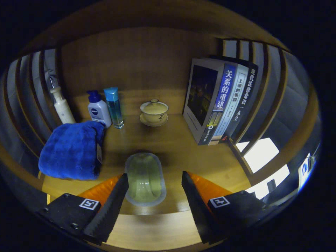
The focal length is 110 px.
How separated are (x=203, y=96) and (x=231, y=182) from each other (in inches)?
9.03

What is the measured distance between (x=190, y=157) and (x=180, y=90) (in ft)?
0.789

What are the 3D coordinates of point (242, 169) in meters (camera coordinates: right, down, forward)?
(0.187, 0.118, 0.211)

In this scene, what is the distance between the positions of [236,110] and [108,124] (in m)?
0.354

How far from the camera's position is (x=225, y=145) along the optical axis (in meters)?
0.281

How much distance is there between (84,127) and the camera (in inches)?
8.12

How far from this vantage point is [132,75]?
0.972ft

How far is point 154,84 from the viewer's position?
32.7 cm

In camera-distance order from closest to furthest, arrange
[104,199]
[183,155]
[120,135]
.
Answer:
[104,199], [183,155], [120,135]

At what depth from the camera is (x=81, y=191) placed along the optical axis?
136mm

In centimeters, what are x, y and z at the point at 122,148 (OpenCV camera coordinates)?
(-11.1, 6.5, 25.7)

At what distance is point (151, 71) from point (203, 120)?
218 mm

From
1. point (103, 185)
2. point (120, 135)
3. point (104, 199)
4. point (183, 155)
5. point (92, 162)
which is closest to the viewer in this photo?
point (104, 199)

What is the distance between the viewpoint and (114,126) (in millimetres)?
324

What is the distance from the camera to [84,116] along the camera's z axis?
0.355m

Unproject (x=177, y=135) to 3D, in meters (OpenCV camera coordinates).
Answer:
(0.025, 0.031, 0.307)

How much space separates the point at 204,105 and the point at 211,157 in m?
0.141

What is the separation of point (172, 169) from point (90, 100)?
294 millimetres

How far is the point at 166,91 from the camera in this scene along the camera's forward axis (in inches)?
13.72

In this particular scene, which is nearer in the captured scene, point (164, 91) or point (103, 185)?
point (103, 185)

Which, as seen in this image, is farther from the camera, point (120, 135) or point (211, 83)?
point (120, 135)

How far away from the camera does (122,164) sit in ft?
0.714

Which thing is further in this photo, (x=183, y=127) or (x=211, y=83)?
(x=183, y=127)
